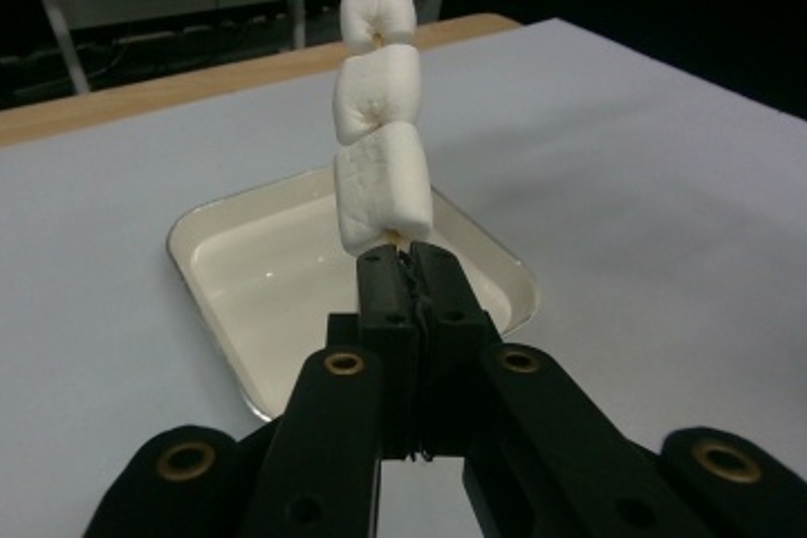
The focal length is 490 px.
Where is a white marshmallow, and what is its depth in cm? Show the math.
Position in the image: (382, 173)
Endpoints: (373, 132), (389, 241)
Apparent size = sqrt((389 - 373)^2 + (241 - 132)^2) = 110 px
Real size: about 2.5 cm
Depth = focal length * real size / apparent size = 490 * 2.5 / 110 = 11.1 cm
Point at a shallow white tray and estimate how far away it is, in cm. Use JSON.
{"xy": [265, 263], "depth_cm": 26.3}
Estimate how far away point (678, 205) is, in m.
0.322
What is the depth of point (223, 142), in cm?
34.7
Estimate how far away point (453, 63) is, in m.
0.459
